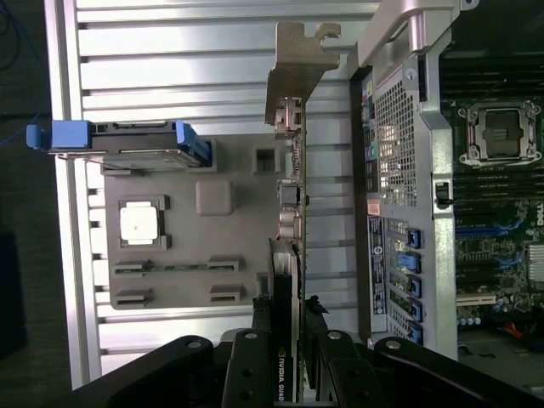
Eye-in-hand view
The spot at pixel (103, 306) is less than 92 cm from camera, true? (Y/N)
Y.
Estimate how far the spot at pixel (20, 224) lies from the spot at pixel (92, 169) in the physical scene. A rough figure will do. Tell me briefly.
It's about 115 cm.
Which is further off, the spot at pixel (198, 348) or the spot at pixel (155, 70)? Tell me briefly.
The farther one is the spot at pixel (155, 70).
Find the distance between the spot at pixel (167, 67) and the spot at pixel (103, 306). A rough figure will do. Tell me briefly.
Close to 31 cm.
Straight-line distance, the spot at pixel (155, 70) to the spot at pixel (478, 182)? A rough figure will do. Tell me briefly.
approx 41 cm
The spot at pixel (20, 224) or the spot at pixel (167, 67): which one is nearer the camera? Tell me briefly.
The spot at pixel (167, 67), I think.
From where this photo was taken, how far away is the spot at pixel (478, 182)? A rough figure will do. Tell me briefly.
It's about 40 cm away.
